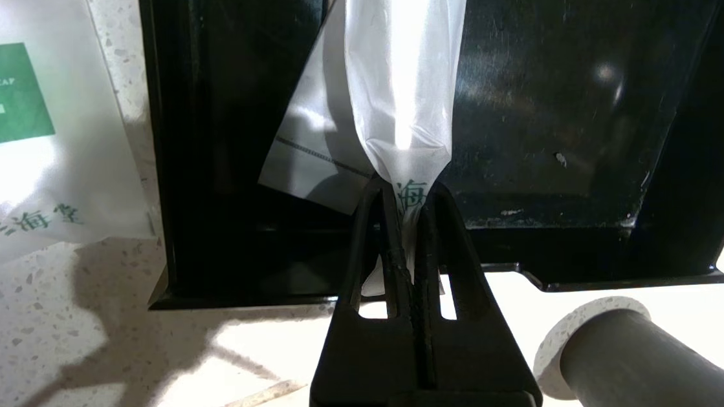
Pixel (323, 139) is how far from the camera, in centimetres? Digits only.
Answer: 15.6
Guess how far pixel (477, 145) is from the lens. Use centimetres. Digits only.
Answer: 17.4
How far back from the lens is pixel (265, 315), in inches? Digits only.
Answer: 7.8
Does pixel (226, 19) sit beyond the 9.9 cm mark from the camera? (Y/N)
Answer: Y
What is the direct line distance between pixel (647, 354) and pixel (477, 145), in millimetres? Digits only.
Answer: 143
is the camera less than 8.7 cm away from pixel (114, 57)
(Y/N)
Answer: N
